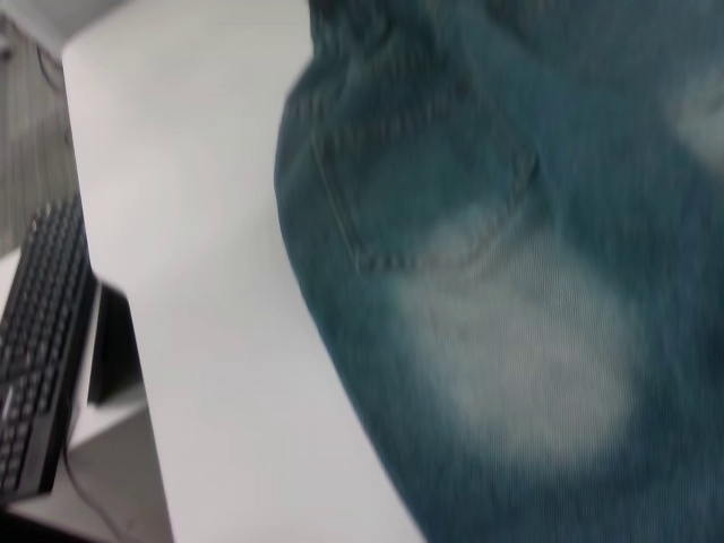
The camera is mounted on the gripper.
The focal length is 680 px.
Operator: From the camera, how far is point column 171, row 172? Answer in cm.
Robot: 54.1 centimetres
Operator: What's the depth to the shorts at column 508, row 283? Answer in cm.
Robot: 34.4 centimetres
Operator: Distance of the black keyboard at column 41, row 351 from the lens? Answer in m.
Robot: 0.800 metres
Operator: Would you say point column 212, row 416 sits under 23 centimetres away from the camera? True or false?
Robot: False
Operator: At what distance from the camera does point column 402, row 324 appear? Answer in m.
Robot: 0.357 metres
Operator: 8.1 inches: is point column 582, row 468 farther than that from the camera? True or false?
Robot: True
